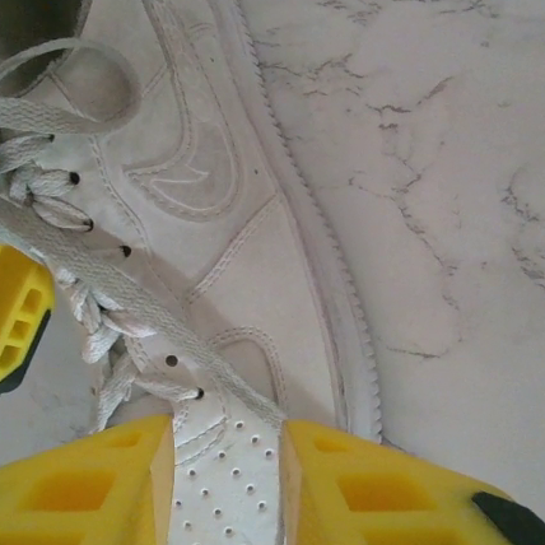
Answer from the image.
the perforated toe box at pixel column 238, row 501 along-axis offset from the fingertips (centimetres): 4.4
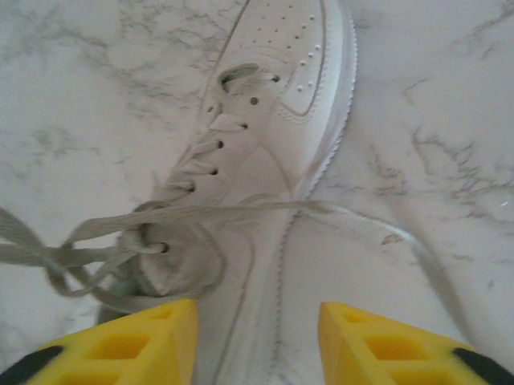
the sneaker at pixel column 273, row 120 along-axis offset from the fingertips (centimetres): 8.0
